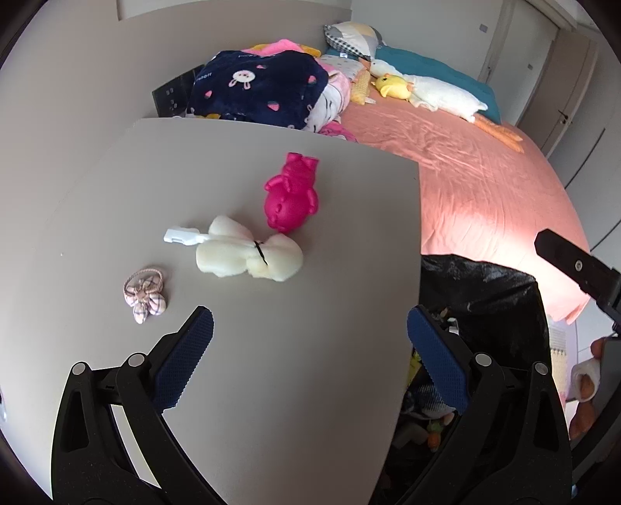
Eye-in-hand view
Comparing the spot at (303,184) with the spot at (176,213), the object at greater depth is the spot at (176,213).
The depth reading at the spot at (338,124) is 64.5 cm.
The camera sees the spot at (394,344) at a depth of 16.1 cm.
